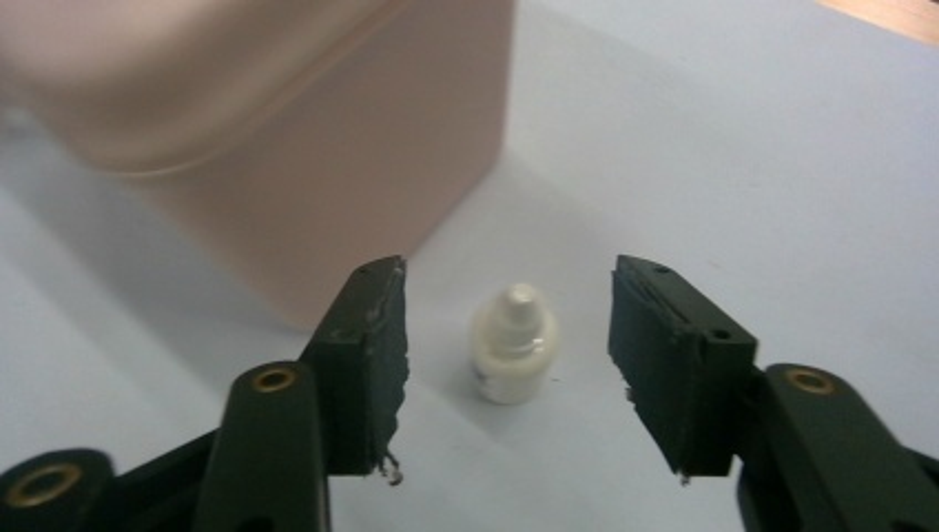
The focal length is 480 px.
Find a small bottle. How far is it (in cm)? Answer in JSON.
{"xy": [512, 333], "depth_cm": 15.5}
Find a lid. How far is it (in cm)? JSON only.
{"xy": [151, 78], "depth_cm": 9.1}
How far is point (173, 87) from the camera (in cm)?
9.4
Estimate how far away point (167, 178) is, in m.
0.107
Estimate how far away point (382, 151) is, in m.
0.161
